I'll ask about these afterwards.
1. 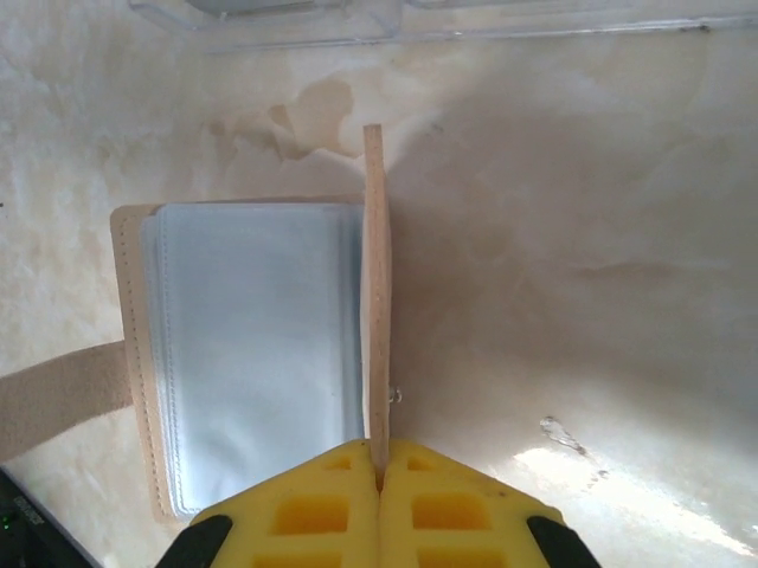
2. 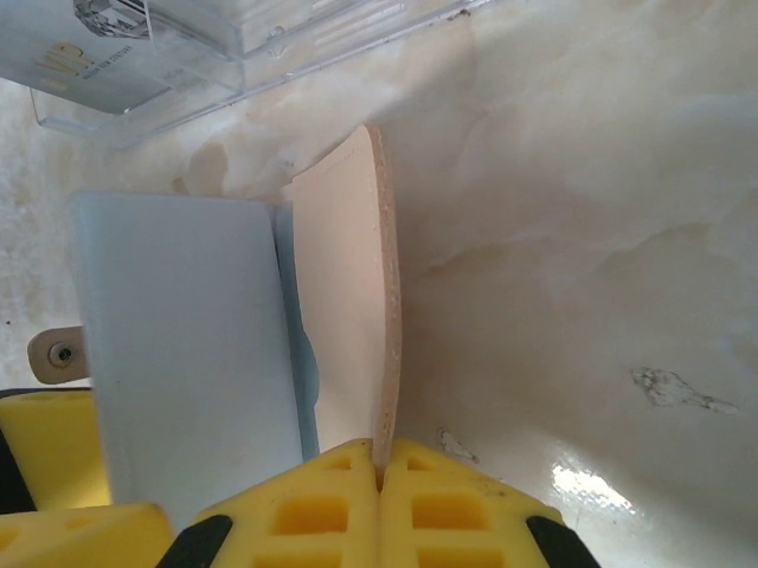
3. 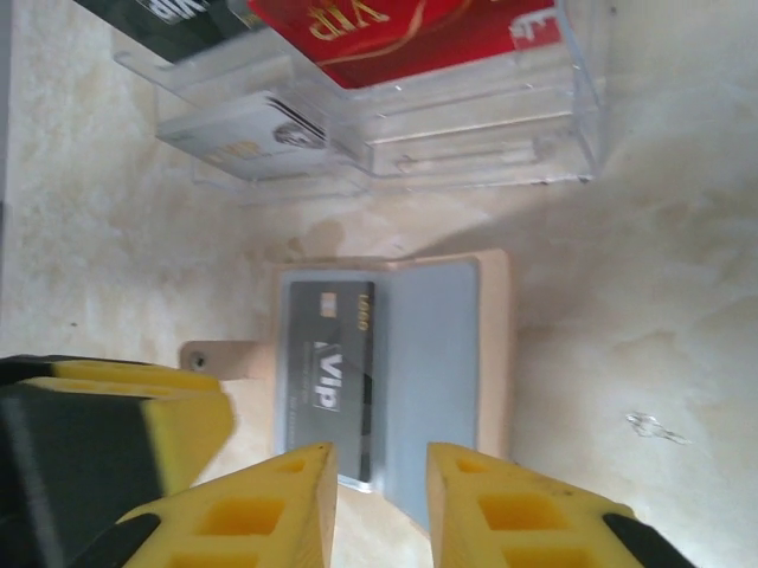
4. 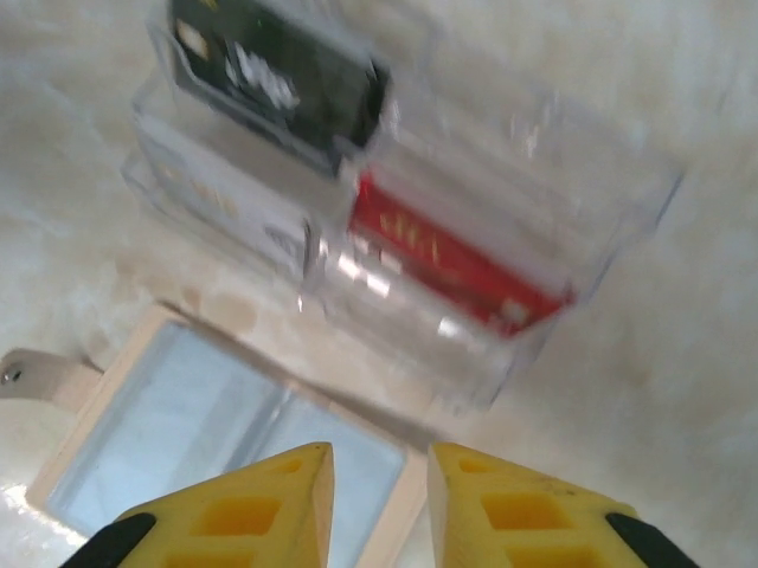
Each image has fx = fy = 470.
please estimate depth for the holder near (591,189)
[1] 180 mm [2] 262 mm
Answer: 2
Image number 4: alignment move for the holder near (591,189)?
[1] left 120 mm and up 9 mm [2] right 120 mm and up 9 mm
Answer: 2
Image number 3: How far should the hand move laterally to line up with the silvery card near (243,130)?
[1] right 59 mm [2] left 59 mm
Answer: 2
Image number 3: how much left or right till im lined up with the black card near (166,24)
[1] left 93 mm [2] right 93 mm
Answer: 1
